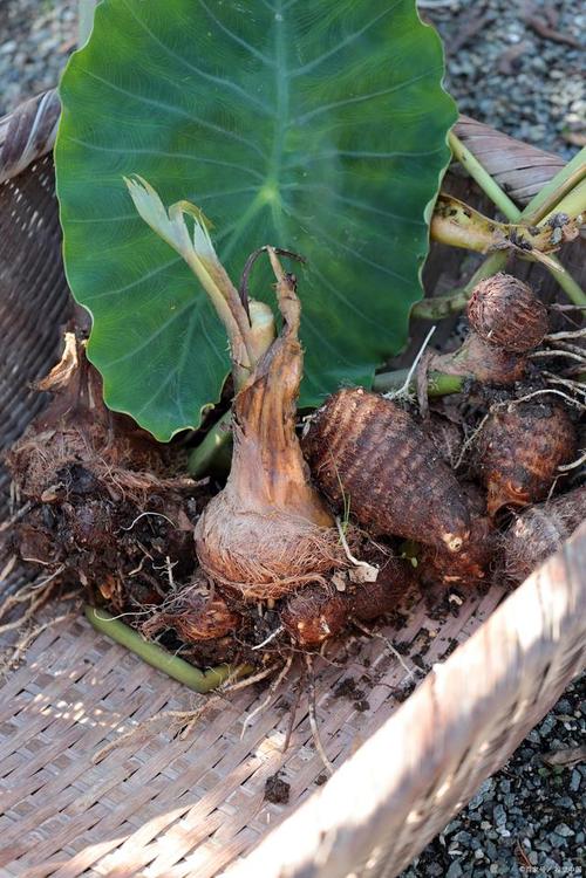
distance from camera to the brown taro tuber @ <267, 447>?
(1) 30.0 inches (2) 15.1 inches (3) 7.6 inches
1
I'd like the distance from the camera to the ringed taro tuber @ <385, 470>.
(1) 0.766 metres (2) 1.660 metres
1
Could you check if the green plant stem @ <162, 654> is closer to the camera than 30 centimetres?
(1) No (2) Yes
1
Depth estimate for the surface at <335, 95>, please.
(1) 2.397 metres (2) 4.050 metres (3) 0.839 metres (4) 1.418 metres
3
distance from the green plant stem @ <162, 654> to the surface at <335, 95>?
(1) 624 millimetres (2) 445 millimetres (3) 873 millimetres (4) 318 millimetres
4
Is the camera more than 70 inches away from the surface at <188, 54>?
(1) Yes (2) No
2
